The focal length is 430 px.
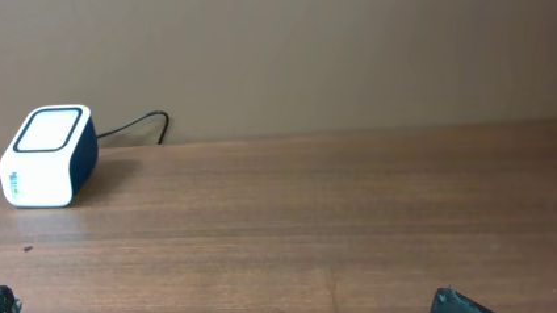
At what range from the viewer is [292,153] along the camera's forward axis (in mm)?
592

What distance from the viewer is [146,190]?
512 millimetres

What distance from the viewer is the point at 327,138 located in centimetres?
63.4

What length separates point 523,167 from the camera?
543mm

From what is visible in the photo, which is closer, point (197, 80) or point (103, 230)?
point (103, 230)

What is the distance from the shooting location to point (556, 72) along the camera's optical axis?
637 millimetres

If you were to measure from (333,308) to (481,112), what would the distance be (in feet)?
1.441

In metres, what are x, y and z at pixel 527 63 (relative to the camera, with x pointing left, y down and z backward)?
(-0.338, -0.127, -0.628)

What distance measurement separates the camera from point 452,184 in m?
0.508

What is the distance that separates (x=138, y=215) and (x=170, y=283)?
124 millimetres

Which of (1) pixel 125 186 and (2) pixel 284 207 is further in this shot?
(1) pixel 125 186

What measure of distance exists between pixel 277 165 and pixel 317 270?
20.3 centimetres

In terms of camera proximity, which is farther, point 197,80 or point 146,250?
point 197,80

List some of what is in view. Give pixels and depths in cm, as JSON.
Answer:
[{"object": "scanner", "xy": [49, 158], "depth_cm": 46.0}]

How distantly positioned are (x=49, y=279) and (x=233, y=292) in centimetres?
17.3

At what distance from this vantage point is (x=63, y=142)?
1.567 feet

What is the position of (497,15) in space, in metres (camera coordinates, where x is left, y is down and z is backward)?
(-0.284, -0.186, -0.595)

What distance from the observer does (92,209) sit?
47.4 centimetres
